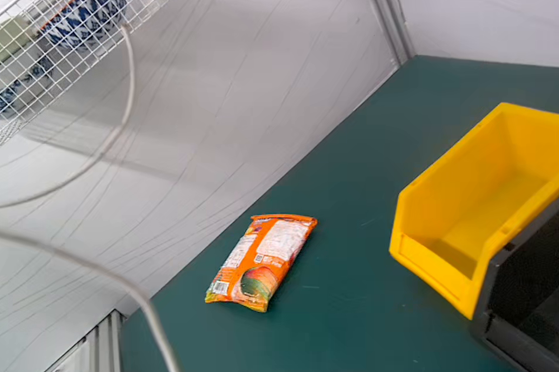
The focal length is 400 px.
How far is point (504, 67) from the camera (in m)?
0.618
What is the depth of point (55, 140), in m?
0.612
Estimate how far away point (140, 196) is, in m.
0.690
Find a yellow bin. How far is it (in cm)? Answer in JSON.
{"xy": [466, 206], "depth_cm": 43.0}
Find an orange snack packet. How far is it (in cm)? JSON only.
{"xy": [246, 282], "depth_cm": 54.5}
